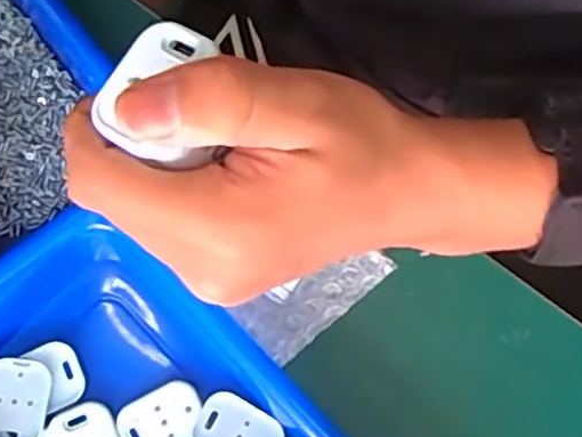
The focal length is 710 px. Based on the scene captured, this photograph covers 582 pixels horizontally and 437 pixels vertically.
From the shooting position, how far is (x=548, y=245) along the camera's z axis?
0.834 feet

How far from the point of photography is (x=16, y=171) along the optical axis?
1.122 feet

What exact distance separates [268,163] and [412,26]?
14.6 centimetres

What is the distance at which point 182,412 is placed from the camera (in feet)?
1.06

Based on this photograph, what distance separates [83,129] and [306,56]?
0.21 m

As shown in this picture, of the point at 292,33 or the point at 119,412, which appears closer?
the point at 119,412

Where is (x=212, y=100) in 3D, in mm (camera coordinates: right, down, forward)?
(-21, -31, 187)

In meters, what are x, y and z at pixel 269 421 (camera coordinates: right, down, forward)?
(-0.010, 0.093, 0.323)

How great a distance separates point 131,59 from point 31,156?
0.15 metres

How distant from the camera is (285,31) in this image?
0.40 m

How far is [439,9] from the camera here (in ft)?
1.02

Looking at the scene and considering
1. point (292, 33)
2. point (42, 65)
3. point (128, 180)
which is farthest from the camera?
point (292, 33)

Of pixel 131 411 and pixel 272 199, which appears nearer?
pixel 272 199

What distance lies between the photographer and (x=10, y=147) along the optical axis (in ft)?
1.13

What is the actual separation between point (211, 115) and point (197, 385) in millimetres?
177

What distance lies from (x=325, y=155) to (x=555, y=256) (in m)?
0.10

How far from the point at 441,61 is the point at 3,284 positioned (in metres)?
0.22

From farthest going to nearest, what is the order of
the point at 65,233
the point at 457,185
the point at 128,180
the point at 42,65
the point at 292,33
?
the point at 292,33 → the point at 42,65 → the point at 65,233 → the point at 457,185 → the point at 128,180

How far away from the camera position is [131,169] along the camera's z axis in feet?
0.68

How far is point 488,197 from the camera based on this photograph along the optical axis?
0.792ft

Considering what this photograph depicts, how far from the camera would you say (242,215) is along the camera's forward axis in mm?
206

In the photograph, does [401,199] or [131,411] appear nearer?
[401,199]

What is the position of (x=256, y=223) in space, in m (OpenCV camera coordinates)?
(-0.010, 0.001, 0.207)
